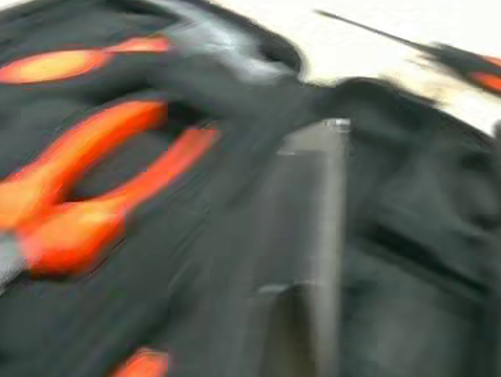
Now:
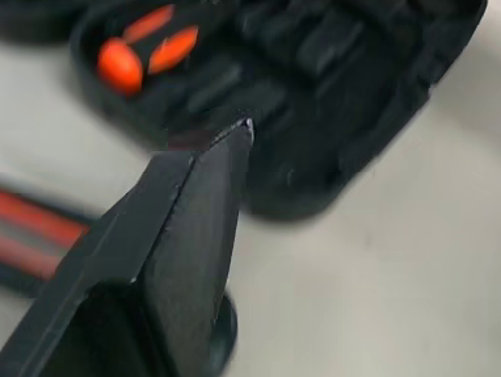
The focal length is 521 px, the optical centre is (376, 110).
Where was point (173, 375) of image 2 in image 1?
on the gripper
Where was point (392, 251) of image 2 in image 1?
out of view
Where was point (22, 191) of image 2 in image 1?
out of view
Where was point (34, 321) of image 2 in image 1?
on the gripper
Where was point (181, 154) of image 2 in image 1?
on the gripper
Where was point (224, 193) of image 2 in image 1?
on the gripper
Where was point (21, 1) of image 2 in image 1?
out of view
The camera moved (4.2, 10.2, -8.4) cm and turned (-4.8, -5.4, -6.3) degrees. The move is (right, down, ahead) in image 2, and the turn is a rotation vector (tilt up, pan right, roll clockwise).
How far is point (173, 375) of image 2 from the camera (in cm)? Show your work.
Same point in image 1: it moves with the camera, so can't triangulate
Depth ~ 6.7 cm
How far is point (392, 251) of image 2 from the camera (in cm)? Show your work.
Same point in image 1: out of view, so can't triangulate
Depth ~ 22.6 cm
